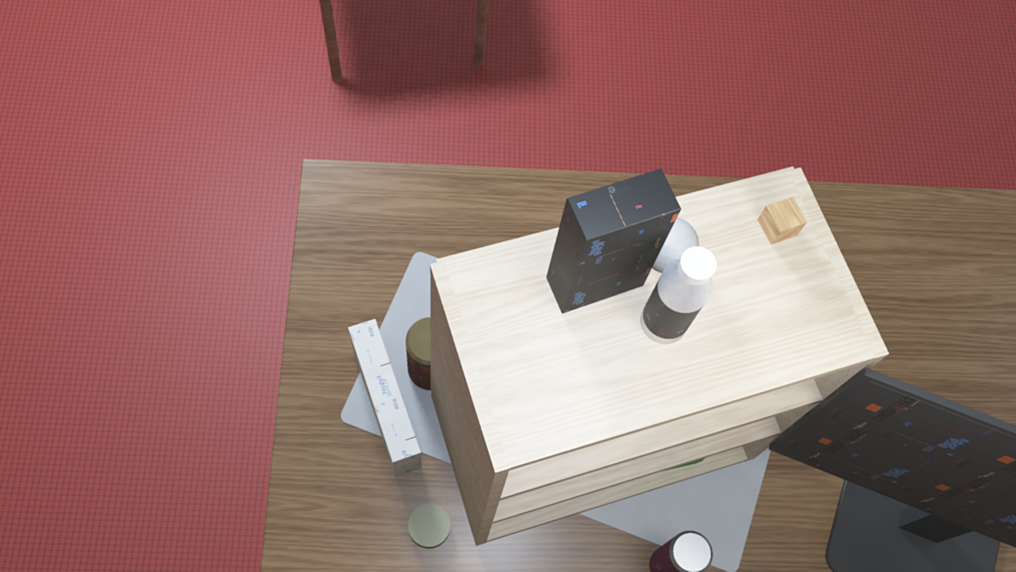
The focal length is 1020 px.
Q1. what's the real distance the can at column 683, row 554 to the box at column 385, row 398
In m, please. Leave out the unit.
A1. 0.42

Q2. Looking at this photo, is the block at column 781, row 220 farther from the camera than the cap at column 429, row 526?
A2. Nope

Q3. Tell which is farther away: the box at column 385, row 398 or point column 338, row 167.
A3. point column 338, row 167

Q4. Quick one: the can at column 683, row 554 or point column 691, row 379, which is farther out from the camera?
A4. can at column 683, row 554

Q5. Camera distance of point column 589, row 95? In m, please. Leave out the unit.
A5. 2.73

Q6. Point column 358, row 48 is it farther from camera than point column 427, row 291?
A6. Yep

Q7. does point column 751, row 502 exceed 3 m in distance from the camera
A7. Nope

Q8. How far is the cap at column 429, row 526 to the block at column 781, row 220? In m, please. Leave out the unit.
A8. 0.62

